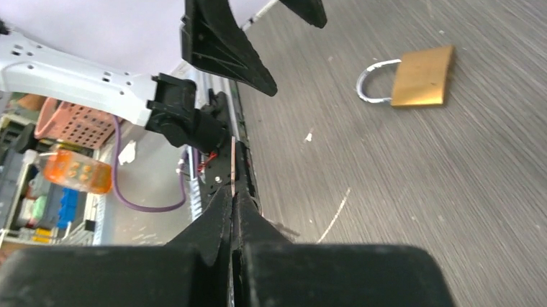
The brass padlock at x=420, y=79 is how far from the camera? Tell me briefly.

The camera is separated from the brass padlock at x=420, y=79 by 12.6in.

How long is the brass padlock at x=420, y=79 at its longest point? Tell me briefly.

At full length, the brass padlock at x=420, y=79 measures close to 4.0in.

